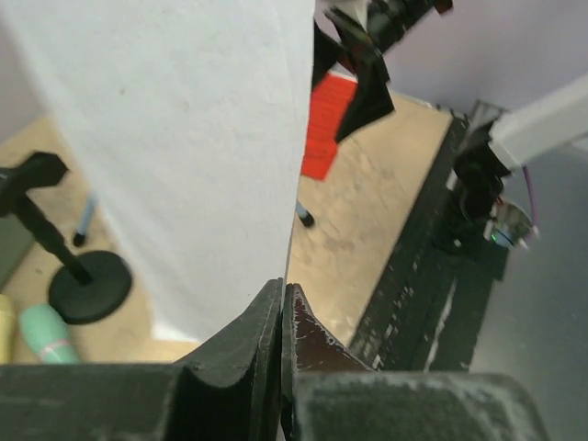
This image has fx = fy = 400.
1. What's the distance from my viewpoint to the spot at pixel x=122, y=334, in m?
~0.519 metres
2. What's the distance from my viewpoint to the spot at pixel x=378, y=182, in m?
~0.684 metres
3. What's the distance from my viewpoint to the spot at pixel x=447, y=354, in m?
~0.503 metres
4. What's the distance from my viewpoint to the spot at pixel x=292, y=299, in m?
~0.119 metres
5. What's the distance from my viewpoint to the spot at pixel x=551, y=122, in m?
~0.454 metres
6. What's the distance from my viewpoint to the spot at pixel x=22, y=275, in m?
~0.566 metres
